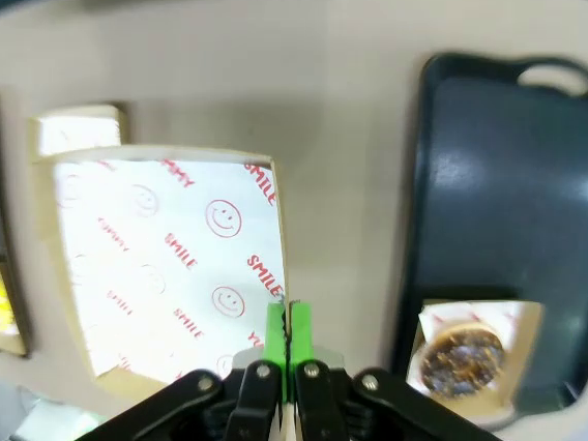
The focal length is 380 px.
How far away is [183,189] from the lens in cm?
14.0

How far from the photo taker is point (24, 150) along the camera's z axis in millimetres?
368

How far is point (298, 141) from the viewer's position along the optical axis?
1.101 ft

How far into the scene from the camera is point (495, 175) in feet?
1.04

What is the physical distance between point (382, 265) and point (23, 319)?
1.612 feet

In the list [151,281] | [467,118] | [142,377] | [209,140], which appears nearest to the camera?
[151,281]

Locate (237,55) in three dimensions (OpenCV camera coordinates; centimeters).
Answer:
(-5.1, -15.2, 31.9)

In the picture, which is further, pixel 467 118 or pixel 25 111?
pixel 25 111

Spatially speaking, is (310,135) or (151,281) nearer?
(151,281)

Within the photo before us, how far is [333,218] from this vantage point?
352 mm

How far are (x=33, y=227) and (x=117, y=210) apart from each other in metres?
0.35

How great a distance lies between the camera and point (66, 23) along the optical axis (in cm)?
32.3

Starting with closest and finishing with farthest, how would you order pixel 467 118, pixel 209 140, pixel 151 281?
1. pixel 151 281
2. pixel 467 118
3. pixel 209 140

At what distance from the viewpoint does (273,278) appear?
146 millimetres

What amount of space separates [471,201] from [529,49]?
0.16 m

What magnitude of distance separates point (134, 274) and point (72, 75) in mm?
307

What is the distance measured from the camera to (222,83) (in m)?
0.33

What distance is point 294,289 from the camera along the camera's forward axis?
1.235 ft

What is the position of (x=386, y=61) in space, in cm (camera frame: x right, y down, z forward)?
(8.3, -14.1, 30.8)

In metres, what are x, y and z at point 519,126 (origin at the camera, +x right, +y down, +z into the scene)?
(0.213, -0.088, 0.304)

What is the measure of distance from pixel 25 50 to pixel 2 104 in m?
0.08

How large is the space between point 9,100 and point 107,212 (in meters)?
0.37
